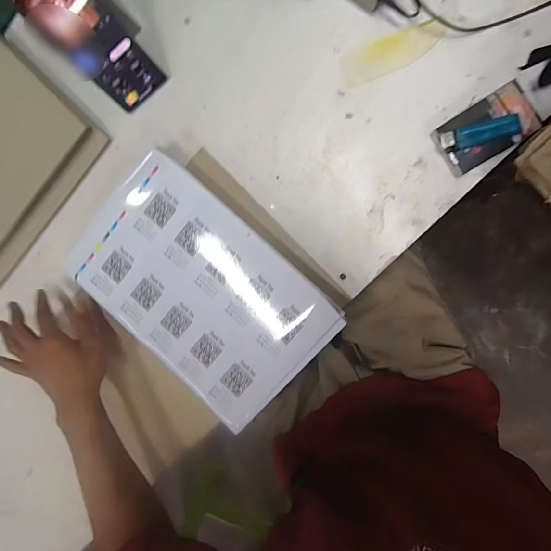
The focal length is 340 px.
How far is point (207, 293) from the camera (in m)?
0.424
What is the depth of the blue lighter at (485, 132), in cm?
37.2
